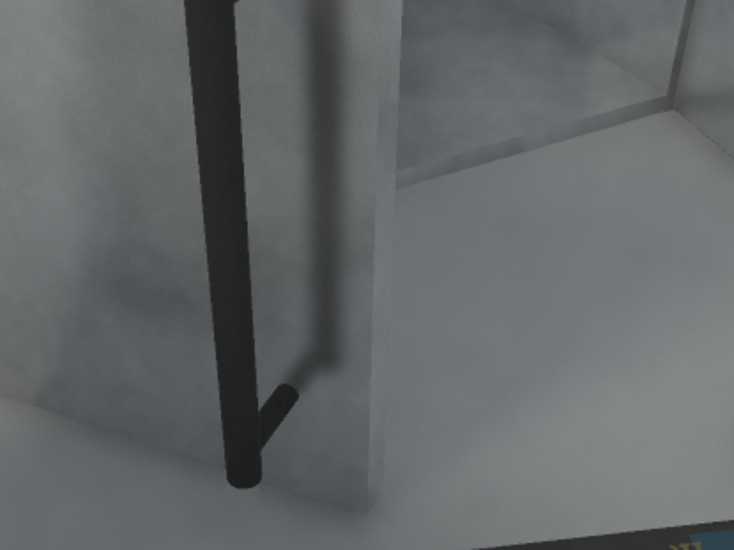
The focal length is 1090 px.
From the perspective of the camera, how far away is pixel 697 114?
60.7 centimetres

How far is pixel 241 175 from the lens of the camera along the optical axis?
272 millimetres

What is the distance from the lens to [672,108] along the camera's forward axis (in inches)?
24.94

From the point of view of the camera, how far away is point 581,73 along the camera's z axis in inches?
25.37

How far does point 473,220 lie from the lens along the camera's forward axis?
53.1 centimetres

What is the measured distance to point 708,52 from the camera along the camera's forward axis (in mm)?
589

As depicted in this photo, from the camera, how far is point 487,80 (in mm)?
633

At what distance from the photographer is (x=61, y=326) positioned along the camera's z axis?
1.251ft

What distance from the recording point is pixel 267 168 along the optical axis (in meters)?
0.307
